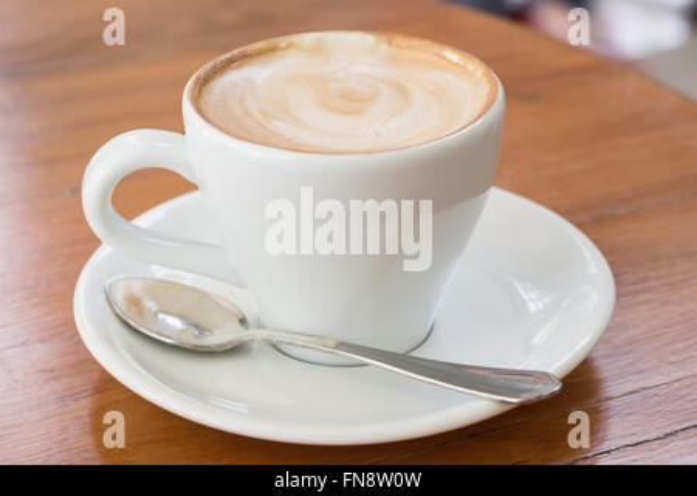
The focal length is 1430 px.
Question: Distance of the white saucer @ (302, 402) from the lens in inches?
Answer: around 15.0 inches

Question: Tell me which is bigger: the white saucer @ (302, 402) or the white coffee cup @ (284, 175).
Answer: the white saucer

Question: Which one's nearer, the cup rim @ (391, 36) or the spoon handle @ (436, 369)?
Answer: the spoon handle

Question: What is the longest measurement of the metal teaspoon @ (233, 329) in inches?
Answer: around 5.0 inches

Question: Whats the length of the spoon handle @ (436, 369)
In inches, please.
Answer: around 3.1 inches

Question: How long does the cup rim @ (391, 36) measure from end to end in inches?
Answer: around 3.6 inches

